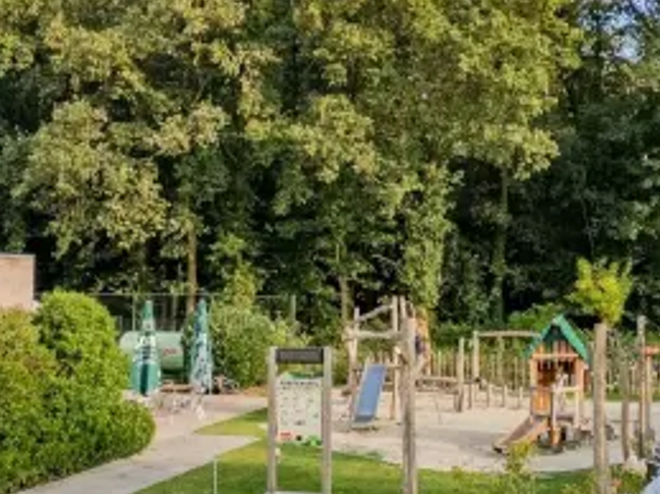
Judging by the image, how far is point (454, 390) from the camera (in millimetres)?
26079

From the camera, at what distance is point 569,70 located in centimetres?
3766

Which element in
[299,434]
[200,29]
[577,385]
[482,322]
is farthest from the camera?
[482,322]

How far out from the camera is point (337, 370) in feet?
101

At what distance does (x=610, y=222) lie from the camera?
35.1 meters

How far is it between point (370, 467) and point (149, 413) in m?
4.89

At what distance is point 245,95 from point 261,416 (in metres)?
10.1

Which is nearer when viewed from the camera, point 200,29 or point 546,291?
point 200,29

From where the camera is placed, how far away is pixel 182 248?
3470 centimetres

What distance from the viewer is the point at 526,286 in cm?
3741

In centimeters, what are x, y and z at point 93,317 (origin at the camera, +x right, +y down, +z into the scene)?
(-401, 118, 1900)

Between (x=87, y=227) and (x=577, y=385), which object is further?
(x=87, y=227)

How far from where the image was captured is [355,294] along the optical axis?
3755 cm

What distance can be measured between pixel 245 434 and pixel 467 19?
49.0 feet

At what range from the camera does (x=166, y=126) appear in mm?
30811

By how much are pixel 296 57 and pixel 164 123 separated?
5.15m

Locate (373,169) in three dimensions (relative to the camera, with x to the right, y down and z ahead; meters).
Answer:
(1.26, -2.23, 31.12)

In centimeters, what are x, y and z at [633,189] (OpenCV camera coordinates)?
(993, -187, 3495)

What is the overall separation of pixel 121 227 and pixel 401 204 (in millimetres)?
8798

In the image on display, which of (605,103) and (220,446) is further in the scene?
(605,103)

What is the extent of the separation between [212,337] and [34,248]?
1041 cm

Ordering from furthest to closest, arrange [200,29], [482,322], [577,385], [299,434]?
[482,322], [200,29], [577,385], [299,434]

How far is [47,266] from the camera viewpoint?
37475 mm
